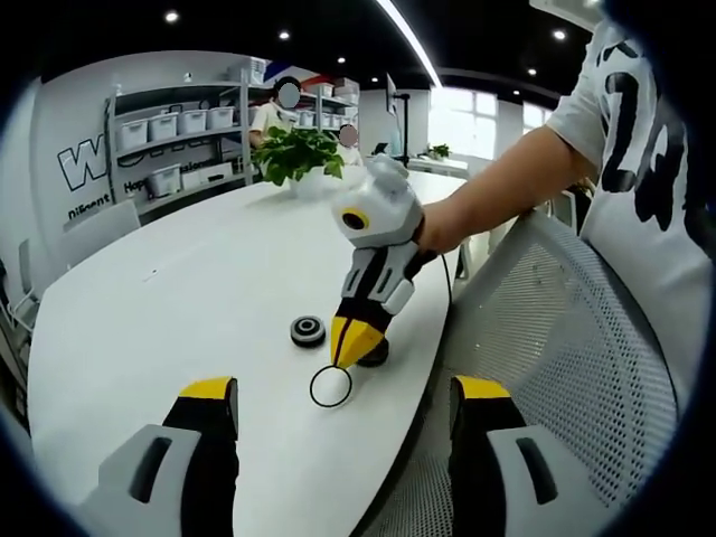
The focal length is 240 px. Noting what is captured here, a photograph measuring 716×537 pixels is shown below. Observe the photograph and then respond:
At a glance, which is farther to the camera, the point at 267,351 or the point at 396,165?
the point at 267,351

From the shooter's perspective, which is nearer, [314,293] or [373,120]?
[314,293]

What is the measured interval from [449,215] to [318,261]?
0.28m

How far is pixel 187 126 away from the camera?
4.771 ft

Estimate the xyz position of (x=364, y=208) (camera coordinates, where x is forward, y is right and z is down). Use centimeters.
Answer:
(20.4, 0.9, -5.7)

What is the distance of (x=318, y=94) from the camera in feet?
9.16

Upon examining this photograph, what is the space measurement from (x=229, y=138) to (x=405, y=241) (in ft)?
10.13

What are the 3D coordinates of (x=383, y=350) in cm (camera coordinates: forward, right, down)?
(25.0, 3.2, 8.5)

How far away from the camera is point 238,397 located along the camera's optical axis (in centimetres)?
20.4

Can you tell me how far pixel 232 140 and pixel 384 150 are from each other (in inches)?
74.88

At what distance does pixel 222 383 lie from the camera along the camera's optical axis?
0.294 ft

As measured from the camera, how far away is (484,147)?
13.201ft

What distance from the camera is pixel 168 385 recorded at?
0.20m

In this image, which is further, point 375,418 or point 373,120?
point 373,120

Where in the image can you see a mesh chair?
[558, 337]

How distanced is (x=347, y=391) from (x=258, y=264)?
1.040 ft

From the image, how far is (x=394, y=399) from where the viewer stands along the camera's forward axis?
0.21m

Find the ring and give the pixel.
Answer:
[332, 387]

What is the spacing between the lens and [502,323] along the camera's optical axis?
8.90 inches
